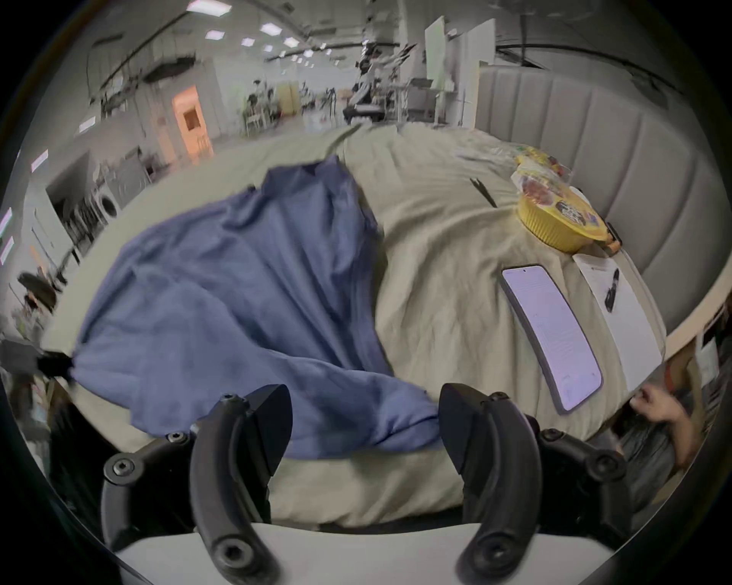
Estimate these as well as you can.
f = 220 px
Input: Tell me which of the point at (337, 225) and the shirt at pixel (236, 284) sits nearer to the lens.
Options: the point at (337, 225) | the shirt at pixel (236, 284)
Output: the shirt at pixel (236, 284)
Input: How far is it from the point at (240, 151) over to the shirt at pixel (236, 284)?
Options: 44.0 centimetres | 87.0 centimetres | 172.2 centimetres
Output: 87.0 centimetres
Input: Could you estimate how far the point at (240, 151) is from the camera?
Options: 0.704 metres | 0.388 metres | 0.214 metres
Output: 0.704 metres
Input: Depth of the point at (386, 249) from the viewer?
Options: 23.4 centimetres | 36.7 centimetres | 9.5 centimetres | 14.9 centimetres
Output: 23.4 centimetres
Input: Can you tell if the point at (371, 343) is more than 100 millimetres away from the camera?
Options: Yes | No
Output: Yes
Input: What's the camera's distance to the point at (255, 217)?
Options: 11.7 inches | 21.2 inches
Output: 11.7 inches
